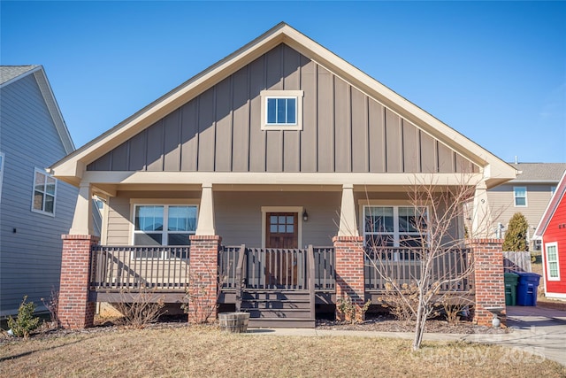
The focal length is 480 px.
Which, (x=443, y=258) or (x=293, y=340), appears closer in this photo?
(x=293, y=340)

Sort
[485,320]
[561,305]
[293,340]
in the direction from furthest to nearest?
[561,305]
[485,320]
[293,340]

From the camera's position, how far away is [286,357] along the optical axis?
7621 mm

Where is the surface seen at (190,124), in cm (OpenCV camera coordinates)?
(-232, -162, 1204)

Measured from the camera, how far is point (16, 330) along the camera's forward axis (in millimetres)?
9859

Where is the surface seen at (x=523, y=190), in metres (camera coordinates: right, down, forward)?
(15.44, 0.11, 30.89)

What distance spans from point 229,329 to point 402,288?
14.2 ft

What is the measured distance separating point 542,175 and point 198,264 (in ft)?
89.7

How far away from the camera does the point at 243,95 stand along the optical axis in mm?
12273

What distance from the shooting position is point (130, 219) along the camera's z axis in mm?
13875

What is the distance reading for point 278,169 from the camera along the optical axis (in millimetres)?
11852

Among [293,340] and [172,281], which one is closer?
[293,340]

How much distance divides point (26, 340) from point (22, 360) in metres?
1.82

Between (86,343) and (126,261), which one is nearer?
(86,343)

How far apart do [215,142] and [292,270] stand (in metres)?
3.68

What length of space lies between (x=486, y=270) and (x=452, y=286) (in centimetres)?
85

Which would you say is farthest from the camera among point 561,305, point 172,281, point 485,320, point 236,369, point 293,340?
point 561,305

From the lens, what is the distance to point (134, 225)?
13.8 metres

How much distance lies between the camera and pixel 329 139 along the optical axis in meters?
12.0

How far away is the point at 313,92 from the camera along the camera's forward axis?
40.4 ft

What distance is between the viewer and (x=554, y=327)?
432 inches

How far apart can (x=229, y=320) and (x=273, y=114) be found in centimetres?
527

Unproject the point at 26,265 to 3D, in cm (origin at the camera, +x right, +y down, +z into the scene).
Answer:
(-847, 251, 1583)
